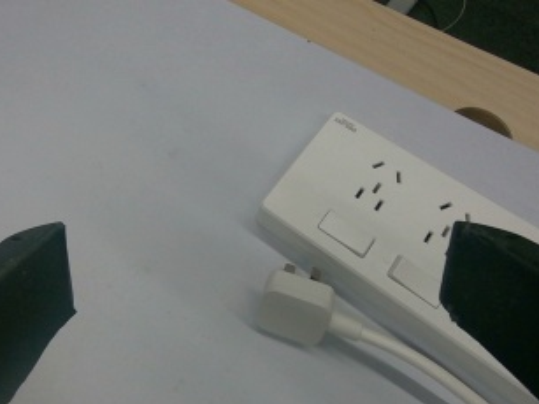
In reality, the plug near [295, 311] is 3.4 cm wide.
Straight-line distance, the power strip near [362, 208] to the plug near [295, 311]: 7.3 cm.
